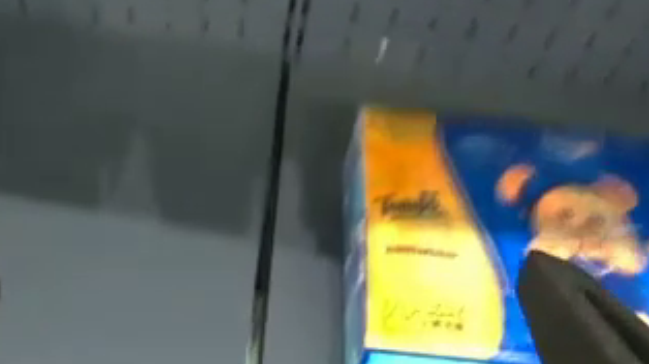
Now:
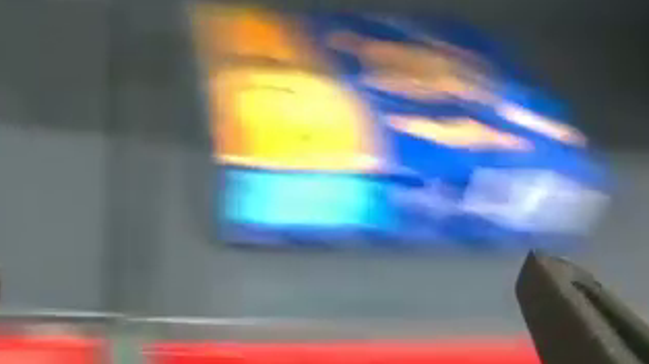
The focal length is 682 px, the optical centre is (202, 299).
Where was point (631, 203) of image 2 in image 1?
out of view
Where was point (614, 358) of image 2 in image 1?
on the gripper
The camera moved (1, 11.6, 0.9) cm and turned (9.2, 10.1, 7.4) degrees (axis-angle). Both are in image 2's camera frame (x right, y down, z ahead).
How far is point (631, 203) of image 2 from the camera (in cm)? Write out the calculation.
Match in image 1: out of view, so can't triangulate
Depth by eye ≈ 37.2 cm
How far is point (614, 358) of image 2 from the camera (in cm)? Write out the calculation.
Match in image 1: it moves with the camera, so can't triangulate
Depth by eye ≈ 9.8 cm
